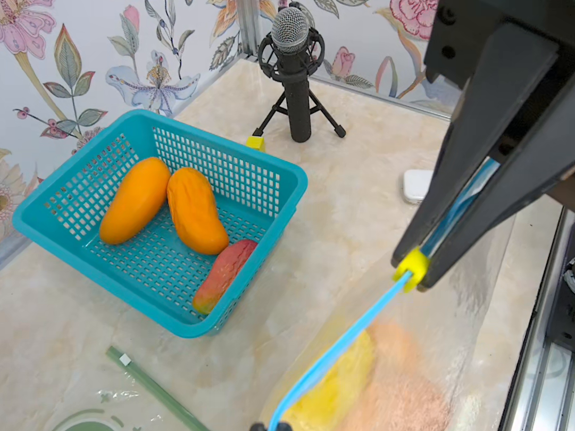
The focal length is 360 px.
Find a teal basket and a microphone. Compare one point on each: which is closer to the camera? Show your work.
Teal basket: at (151, 269), depth ≈ 53.9 cm
Microphone: at (293, 39), depth ≈ 48.9 cm
Depths: 48.9 < 53.9
Closer to the camera: microphone
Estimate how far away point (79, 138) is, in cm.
64.0
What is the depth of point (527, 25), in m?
0.114
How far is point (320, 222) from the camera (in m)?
0.567
